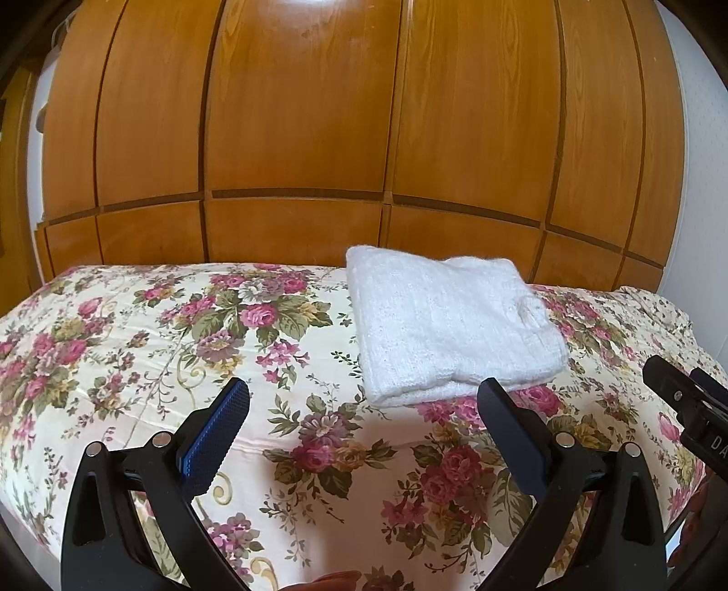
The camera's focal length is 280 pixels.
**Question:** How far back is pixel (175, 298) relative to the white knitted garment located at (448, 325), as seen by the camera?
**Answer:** About 90 millimeters.

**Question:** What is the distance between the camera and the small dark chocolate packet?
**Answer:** I don't see a small dark chocolate packet.

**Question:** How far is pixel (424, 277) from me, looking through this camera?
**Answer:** Estimated at 313 millimeters.

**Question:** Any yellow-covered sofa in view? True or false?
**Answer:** False.

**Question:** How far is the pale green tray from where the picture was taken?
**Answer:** This image doesn't seem to have a pale green tray in it.

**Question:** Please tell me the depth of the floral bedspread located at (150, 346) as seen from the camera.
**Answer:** It's about 273 millimeters away.

